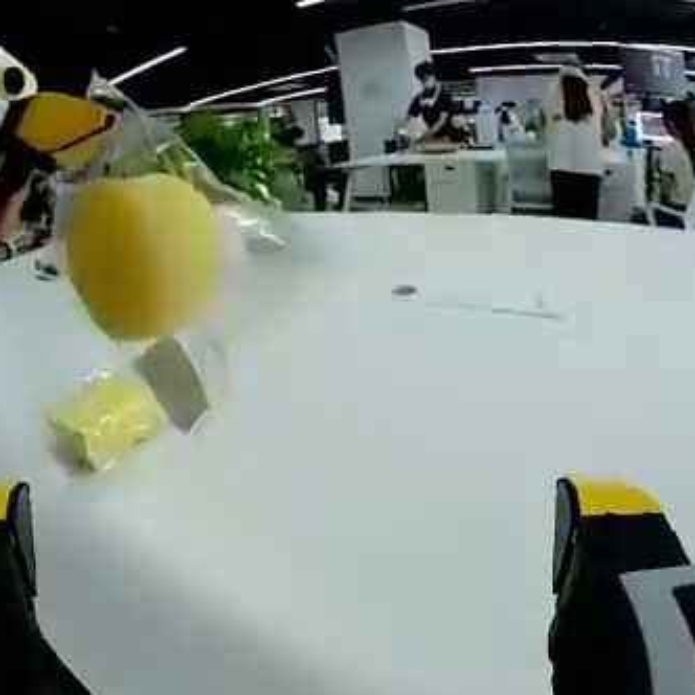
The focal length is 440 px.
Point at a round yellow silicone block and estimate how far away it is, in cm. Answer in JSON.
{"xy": [143, 252], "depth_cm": 16.2}
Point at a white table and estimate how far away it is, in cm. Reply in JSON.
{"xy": [501, 428], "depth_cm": 32.1}
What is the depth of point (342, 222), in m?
1.150
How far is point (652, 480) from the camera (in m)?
0.218
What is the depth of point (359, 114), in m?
5.386
